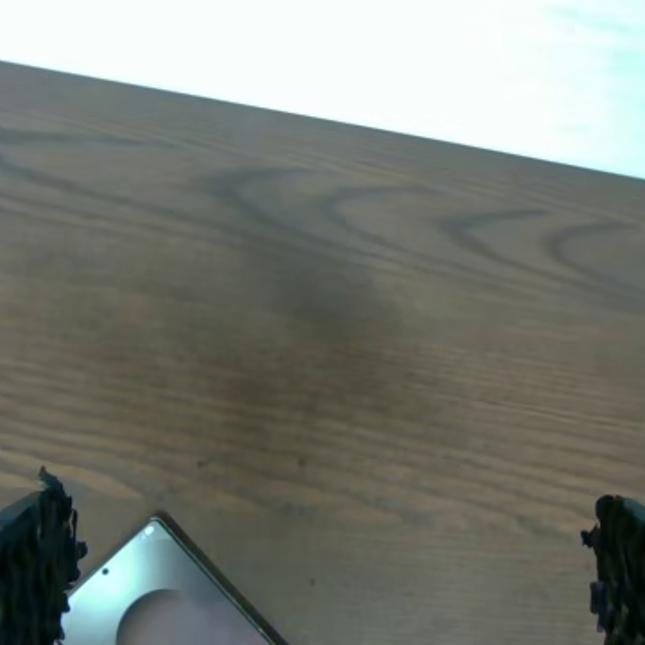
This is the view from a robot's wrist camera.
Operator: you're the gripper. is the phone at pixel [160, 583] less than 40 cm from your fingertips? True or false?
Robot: True
